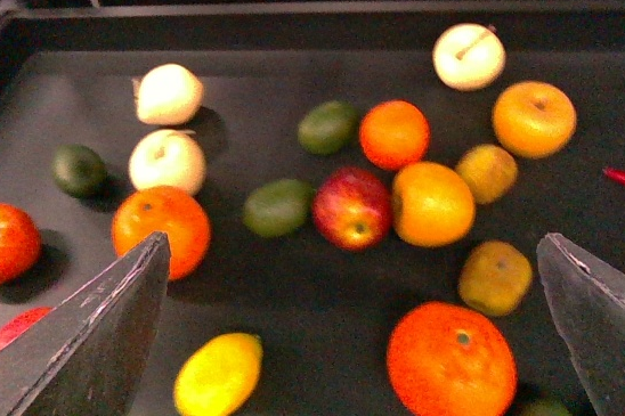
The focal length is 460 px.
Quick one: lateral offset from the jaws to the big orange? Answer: Right: 9.3 cm.
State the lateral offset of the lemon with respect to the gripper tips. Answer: Left: 8.7 cm.
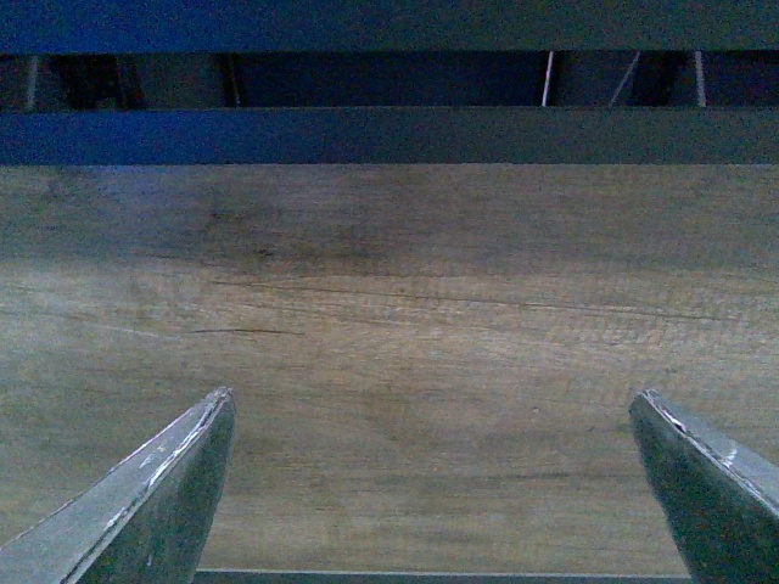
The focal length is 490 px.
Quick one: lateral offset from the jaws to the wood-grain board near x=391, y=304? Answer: Left: 0.7 cm.
